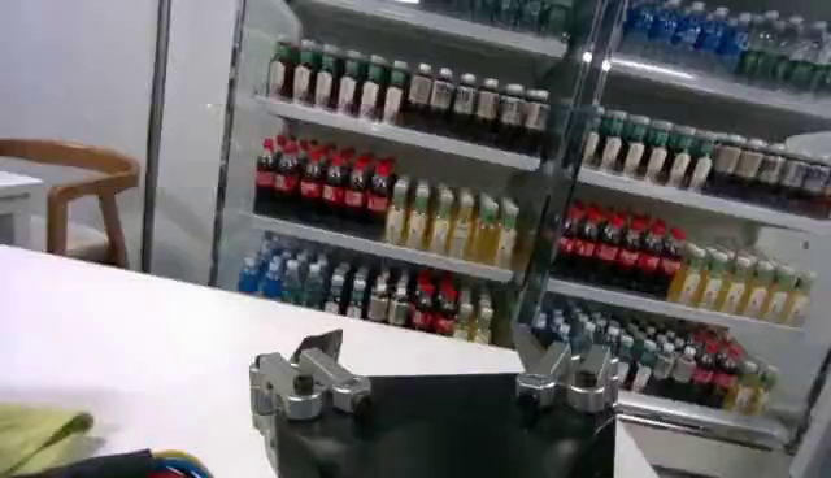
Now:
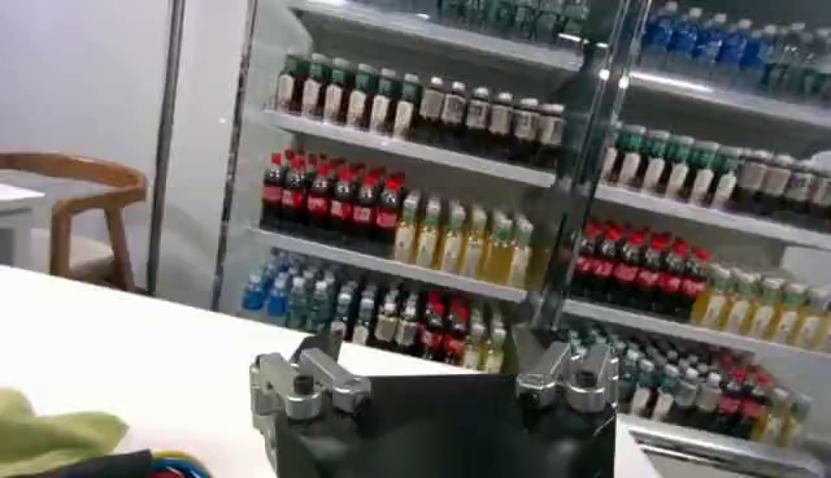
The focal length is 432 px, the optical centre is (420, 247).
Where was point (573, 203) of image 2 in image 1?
[556, 186]
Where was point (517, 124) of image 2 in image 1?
[503, 109]
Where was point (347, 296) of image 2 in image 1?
[340, 278]
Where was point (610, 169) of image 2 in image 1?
[593, 153]
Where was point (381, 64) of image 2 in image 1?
[370, 50]
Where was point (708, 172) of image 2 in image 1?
[685, 155]
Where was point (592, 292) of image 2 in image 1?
[575, 272]
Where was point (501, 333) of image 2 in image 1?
[489, 312]
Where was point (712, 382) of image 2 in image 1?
[687, 355]
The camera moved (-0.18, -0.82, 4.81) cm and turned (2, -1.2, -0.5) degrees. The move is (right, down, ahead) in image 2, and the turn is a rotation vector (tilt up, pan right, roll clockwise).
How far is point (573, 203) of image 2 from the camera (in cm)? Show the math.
Match in image 1: (556, 186)
Lens distortion: small
With the camera's turn undone = (556, 186) rotated by (-2, 1.2, 0.5) degrees = (566, 202)
Shift in x = 566 - 573 = -7 px, too small to triangulate
Depth by eye ≈ 117.6 cm
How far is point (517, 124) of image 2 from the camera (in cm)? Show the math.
Match in image 1: (503, 109)
Lens distortion: small
With the camera's turn undone = (503, 109) rotated by (-2, 1.2, 0.5) degrees = (513, 126)
Shift in x = 513 - 517 = -4 px, too small to triangulate
Depth by eye ≈ 127.0 cm
